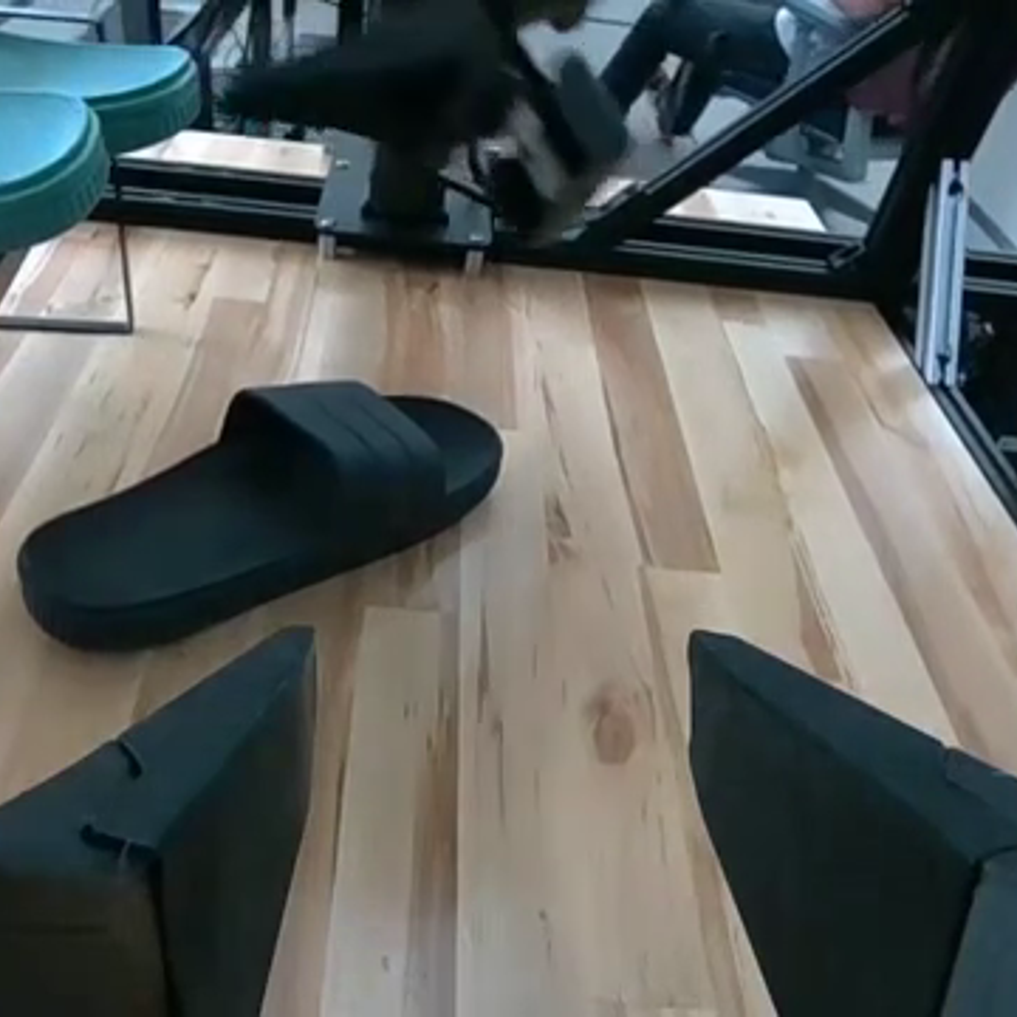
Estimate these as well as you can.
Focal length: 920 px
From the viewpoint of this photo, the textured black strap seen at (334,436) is 42 cm away.
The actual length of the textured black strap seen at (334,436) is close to 10 cm.
